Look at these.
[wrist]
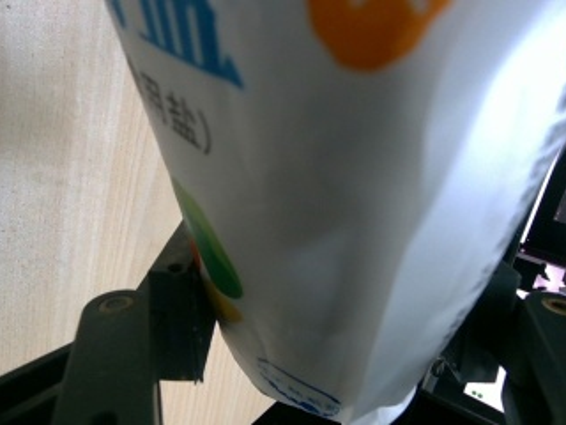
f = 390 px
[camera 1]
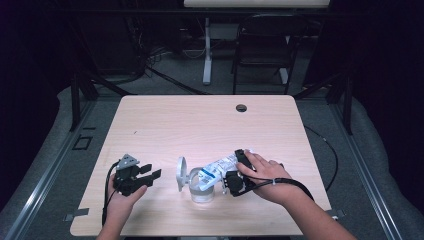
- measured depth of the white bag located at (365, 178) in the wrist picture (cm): 4
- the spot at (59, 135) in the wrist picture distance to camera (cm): 15
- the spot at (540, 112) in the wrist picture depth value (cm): 4
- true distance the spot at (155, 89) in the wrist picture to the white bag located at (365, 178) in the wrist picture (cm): 3
